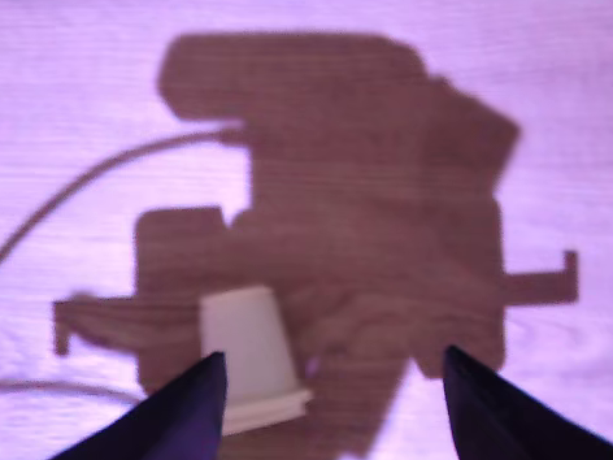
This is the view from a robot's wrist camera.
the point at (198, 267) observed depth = 21 cm.
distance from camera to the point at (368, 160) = 22 cm.
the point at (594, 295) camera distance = 22 cm.
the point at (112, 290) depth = 21 cm.
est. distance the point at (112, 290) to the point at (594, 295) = 18 cm.
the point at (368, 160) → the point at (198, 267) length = 7 cm.
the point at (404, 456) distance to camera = 21 cm.
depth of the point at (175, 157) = 21 cm.
